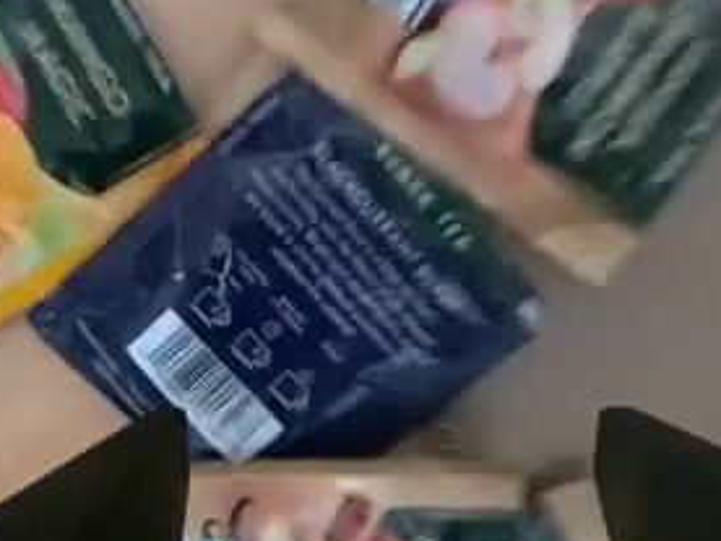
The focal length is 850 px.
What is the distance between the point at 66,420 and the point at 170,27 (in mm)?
76

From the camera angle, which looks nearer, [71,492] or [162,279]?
[71,492]

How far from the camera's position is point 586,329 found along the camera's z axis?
162 mm

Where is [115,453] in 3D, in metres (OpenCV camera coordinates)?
(-0.026, 0.019, 0.087)

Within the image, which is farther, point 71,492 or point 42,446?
point 42,446

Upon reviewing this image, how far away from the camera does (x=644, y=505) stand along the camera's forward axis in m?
0.095

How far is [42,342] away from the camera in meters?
0.156

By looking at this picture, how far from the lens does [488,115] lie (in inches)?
5.84

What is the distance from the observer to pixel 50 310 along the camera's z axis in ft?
0.499

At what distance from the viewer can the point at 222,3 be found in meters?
0.148

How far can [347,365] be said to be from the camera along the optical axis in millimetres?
155

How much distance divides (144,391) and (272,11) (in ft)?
0.236

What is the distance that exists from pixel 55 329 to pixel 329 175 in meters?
0.058

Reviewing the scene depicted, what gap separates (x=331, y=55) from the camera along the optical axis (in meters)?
0.147

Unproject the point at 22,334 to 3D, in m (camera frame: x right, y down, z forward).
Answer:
(-0.064, 0.012, 0.155)

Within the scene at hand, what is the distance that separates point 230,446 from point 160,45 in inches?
2.91

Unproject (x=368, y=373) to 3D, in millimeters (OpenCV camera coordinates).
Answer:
(1, 19, 155)

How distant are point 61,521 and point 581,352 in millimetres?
114

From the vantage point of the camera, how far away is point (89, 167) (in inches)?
5.87

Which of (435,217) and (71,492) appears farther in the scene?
(435,217)

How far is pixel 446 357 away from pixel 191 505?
0.056 meters
